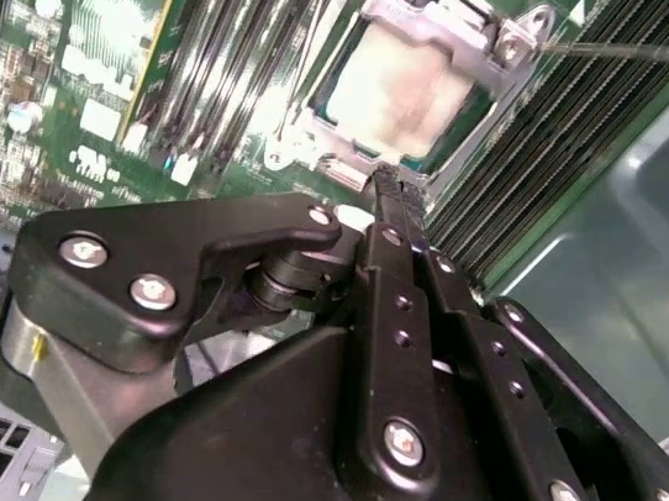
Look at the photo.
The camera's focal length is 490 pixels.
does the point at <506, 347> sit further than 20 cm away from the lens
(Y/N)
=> N.
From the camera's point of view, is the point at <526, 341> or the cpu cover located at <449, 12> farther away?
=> The cpu cover located at <449, 12>.
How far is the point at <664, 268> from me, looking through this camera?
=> 15.7 cm.
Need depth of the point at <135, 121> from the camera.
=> 16.8 cm.
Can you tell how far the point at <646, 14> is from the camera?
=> 16.0 cm.
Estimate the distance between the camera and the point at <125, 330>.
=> 6.6 cm.
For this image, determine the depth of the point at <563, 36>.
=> 16.8 cm.
